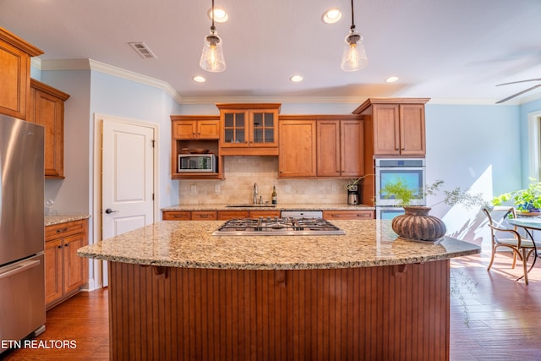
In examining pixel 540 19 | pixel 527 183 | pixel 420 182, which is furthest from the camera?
pixel 527 183

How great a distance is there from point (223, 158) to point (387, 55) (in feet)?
8.87

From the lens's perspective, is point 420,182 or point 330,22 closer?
point 330,22

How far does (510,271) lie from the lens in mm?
3271

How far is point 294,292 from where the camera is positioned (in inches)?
51.1

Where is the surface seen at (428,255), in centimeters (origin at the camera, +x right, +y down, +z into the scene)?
(71, 34, 110)

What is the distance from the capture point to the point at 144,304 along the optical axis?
51.9 inches

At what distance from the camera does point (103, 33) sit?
2.37 m

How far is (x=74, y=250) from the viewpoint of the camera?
261 cm

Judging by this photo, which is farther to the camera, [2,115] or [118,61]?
[118,61]

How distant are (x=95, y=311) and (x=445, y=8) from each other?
4.20 metres

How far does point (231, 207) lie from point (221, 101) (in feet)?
5.97

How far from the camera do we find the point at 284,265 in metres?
0.99

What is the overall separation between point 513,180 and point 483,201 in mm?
651

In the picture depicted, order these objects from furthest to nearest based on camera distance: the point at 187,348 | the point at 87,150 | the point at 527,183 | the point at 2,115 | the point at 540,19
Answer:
the point at 527,183, the point at 87,150, the point at 540,19, the point at 2,115, the point at 187,348

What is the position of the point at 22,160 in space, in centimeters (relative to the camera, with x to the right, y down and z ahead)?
(-188, -15, 186)

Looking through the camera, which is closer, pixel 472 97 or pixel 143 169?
pixel 143 169

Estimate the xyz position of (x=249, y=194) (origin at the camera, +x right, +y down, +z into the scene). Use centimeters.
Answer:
(-35, 24, 411)

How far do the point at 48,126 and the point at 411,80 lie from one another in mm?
4589

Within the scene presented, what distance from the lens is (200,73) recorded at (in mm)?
3264

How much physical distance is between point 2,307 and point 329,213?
10.7 feet

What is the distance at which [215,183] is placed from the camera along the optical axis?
411cm

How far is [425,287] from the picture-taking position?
1348 millimetres
